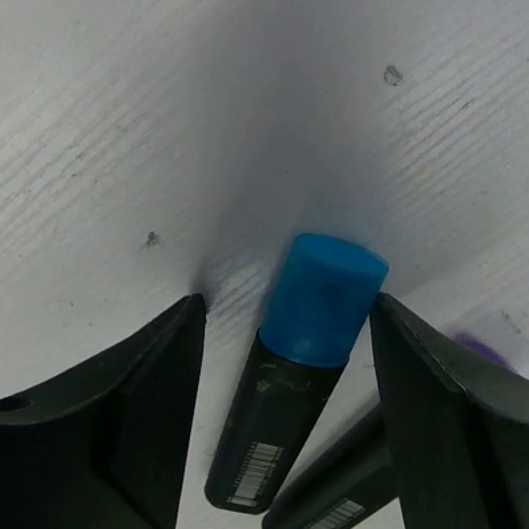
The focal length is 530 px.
How much length does the blue cap have? Measure in mm. Roughly is fine. Just the number. Answer: 35
